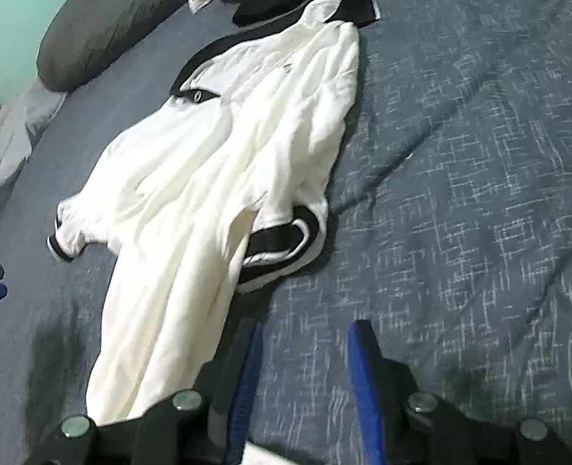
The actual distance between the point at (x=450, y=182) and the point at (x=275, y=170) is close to 112 mm.
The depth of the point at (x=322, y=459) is 178 mm.
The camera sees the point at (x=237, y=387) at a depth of 86 mm.
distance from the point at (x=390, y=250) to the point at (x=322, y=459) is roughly 131 mm
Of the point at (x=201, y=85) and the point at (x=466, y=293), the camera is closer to the point at (x=466, y=293).
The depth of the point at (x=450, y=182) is 216 mm.
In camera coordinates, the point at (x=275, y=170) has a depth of 234 mm.
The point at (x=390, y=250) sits 221 mm from the camera.
